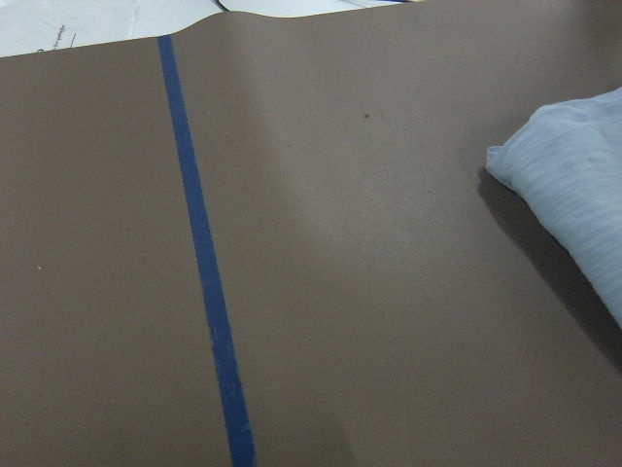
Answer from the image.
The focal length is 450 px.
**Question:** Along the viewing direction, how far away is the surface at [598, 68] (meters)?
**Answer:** 0.339 meters.

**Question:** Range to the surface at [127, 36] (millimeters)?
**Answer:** 502 millimeters.

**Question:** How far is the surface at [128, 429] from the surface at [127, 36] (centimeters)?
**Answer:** 45.0 centimeters.

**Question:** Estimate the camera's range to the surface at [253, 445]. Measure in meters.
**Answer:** 0.194 meters.

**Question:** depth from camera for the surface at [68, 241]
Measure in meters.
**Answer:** 0.244 meters.

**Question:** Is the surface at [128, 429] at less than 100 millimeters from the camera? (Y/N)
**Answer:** N.

